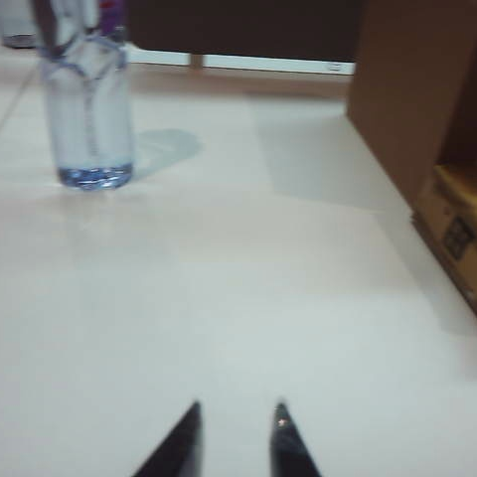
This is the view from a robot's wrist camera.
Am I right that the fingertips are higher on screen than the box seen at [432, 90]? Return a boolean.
false
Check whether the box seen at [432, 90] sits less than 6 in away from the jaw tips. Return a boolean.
false
